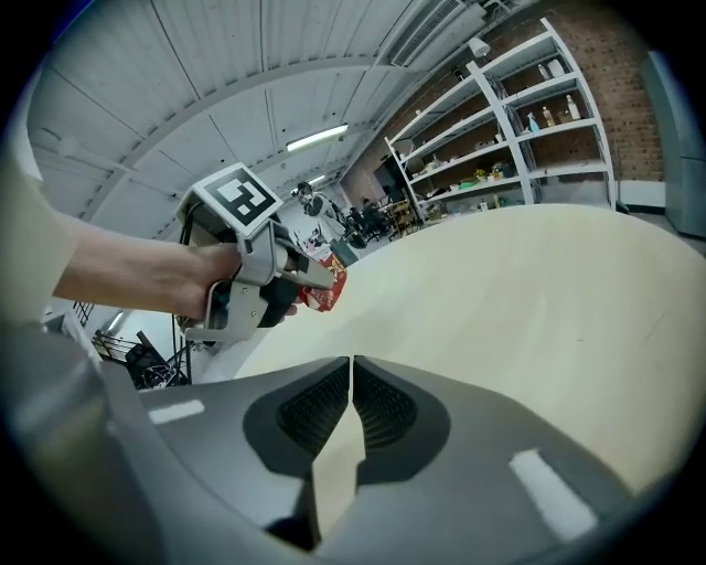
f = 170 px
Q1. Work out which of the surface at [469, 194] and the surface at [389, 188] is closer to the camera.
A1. That would be the surface at [469, 194].

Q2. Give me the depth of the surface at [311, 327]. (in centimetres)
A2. Roughly 39 cm from the viewpoint.

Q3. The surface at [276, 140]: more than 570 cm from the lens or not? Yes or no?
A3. No.

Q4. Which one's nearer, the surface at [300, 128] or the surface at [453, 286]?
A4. The surface at [453, 286] is nearer.

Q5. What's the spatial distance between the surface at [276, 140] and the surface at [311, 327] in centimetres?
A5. 356 cm

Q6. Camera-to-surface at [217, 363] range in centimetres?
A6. Roughly 236 cm from the viewpoint.

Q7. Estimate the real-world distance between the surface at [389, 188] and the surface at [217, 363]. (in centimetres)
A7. My estimate is 521 cm.

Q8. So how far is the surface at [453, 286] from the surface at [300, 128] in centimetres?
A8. Around 370 cm.

